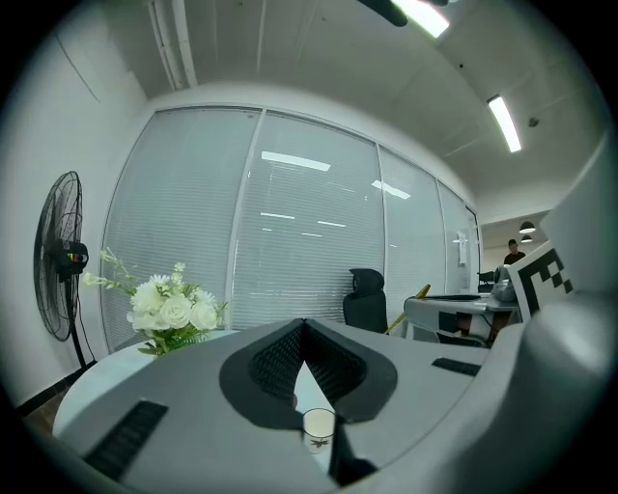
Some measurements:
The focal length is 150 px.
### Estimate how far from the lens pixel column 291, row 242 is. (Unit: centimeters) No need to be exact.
89

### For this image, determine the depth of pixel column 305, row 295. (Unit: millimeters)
884

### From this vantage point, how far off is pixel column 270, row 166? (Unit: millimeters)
904

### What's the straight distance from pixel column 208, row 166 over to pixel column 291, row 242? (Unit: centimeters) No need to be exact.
77

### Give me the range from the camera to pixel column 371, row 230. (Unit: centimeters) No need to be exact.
107

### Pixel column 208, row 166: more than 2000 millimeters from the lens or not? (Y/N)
N

